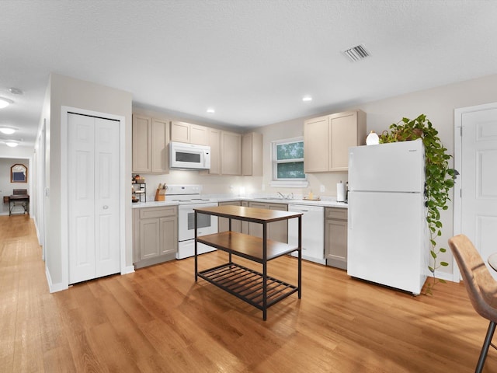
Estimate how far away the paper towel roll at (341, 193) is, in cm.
379.5
